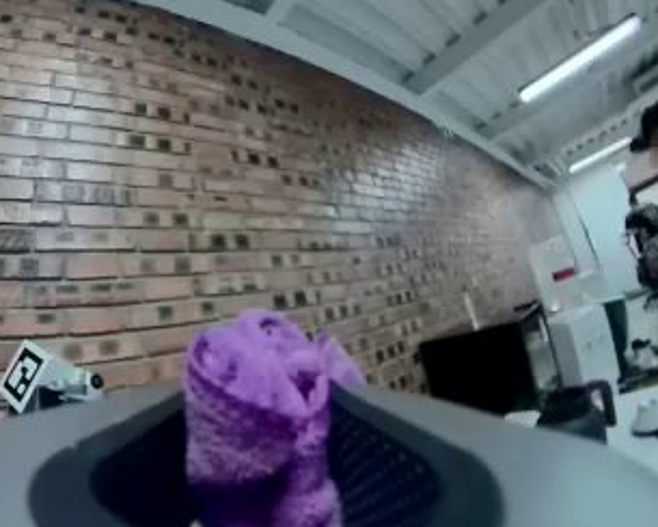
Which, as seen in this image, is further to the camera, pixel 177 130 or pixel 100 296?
pixel 177 130

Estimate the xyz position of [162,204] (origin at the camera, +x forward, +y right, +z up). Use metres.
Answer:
(0.770, -0.432, 0.152)

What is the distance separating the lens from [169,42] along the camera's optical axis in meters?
0.934

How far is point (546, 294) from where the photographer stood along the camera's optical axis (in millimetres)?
1864

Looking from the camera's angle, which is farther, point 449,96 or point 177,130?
point 449,96

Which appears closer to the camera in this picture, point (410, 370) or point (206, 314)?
point (206, 314)

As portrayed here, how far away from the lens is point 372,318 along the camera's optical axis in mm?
1193

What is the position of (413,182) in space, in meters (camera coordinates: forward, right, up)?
(1.779, 0.472, 0.438)

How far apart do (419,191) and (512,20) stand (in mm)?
1539

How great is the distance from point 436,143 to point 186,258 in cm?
209.0

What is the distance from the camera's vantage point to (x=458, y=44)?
2.181 m

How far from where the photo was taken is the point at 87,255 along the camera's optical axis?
606mm

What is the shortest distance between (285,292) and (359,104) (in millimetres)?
1238

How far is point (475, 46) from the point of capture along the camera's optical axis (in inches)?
82.81

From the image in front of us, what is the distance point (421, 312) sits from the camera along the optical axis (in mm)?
1428

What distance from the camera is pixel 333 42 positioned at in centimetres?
191.8

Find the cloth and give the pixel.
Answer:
(259,495)

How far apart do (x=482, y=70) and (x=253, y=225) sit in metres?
2.846
